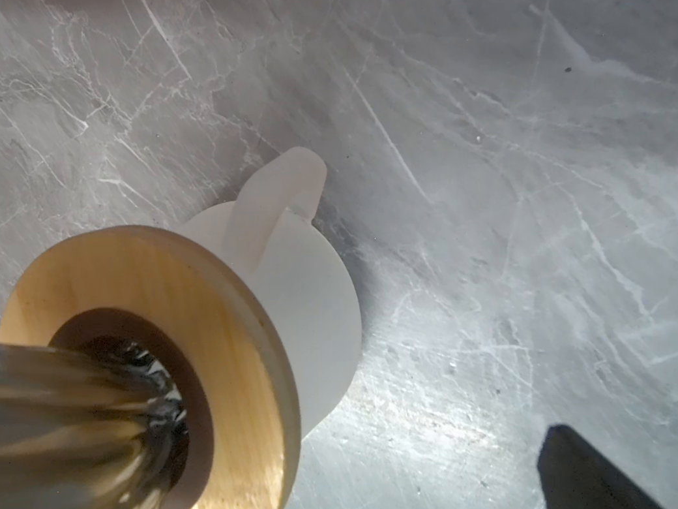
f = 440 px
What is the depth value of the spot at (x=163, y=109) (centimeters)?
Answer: I'd estimate 21.5 cm.
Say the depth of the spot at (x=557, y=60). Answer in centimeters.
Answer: About 16.4 cm from the camera.
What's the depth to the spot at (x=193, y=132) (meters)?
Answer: Roughly 0.213 m from the viewpoint.
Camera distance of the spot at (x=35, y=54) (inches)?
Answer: 9.1 in.
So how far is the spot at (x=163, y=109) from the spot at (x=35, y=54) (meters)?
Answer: Best guess: 0.089 m.
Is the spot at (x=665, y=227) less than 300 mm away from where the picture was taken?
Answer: yes
